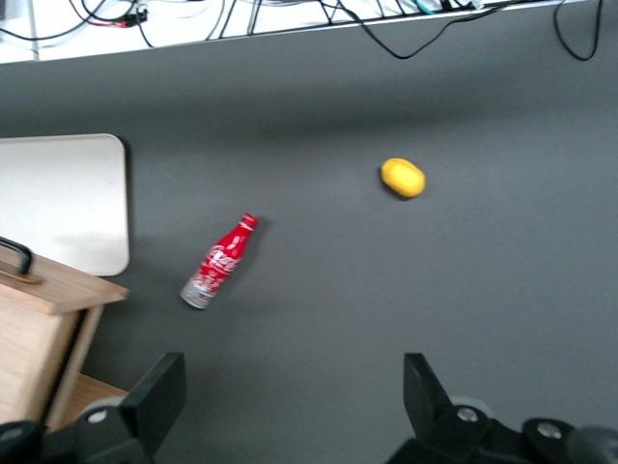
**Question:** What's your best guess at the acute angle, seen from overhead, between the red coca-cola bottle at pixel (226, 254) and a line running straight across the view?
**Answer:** Approx. 52°.

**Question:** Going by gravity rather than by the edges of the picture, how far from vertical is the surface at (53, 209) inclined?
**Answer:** Approx. 89°.

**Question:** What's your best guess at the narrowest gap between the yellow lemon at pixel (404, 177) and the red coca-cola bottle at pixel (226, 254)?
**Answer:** Approx. 0.235 metres.

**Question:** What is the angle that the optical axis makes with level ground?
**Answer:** Approx. 87°.

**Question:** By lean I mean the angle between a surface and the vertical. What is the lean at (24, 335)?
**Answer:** Approx. 83°.

